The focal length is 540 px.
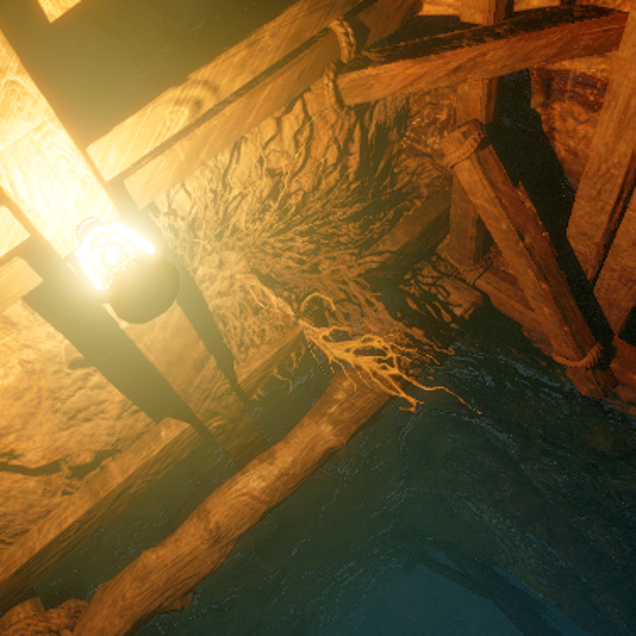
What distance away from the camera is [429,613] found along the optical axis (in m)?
14.9

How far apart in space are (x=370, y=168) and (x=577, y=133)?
1206 mm

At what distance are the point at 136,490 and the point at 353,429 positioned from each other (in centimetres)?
151

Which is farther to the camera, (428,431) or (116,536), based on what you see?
(428,431)

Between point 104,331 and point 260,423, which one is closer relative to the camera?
point 104,331

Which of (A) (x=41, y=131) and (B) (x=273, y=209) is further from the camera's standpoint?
(B) (x=273, y=209)

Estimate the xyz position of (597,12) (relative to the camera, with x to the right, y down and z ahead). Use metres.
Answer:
(1.20, -1.32, 2.53)

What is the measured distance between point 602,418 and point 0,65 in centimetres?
532

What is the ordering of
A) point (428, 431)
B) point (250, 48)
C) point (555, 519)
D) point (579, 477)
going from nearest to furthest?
point (250, 48), point (579, 477), point (555, 519), point (428, 431)

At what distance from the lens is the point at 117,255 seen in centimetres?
187

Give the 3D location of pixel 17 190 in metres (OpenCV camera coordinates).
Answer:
(-0.98, -0.41, 1.71)

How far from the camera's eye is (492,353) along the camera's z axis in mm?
4987

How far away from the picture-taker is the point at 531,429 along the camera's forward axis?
6.08 m

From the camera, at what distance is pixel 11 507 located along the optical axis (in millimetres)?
2993

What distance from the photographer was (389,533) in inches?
402

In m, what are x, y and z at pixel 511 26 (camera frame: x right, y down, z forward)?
(0.86, -1.31, 2.60)

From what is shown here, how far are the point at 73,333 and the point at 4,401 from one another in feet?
1.65

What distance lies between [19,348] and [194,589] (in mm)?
2004

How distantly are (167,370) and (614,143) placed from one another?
2.44 metres

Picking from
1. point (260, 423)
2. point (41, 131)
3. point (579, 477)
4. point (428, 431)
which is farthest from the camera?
point (428, 431)

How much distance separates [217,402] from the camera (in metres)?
3.17

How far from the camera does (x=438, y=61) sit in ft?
8.51

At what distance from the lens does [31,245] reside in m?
2.11
